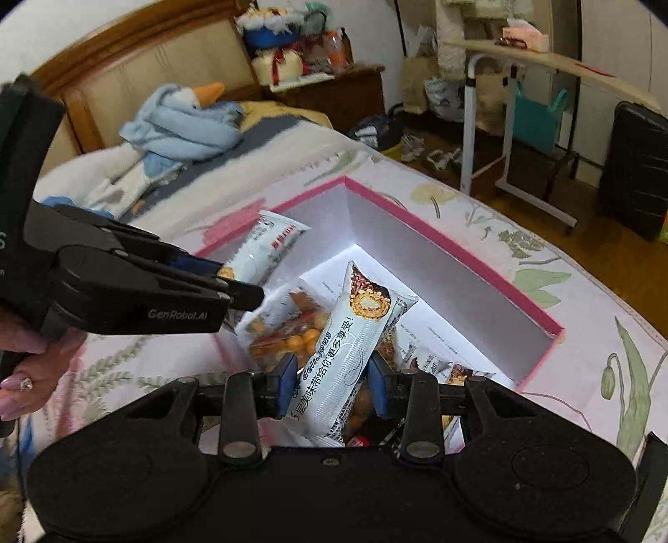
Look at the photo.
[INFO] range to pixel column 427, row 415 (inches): 2.8
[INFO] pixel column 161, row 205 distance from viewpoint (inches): 26.1
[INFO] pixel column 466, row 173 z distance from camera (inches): 34.5
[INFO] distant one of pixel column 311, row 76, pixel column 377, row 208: pixel column 311, row 76
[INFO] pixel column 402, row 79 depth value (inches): 55.0
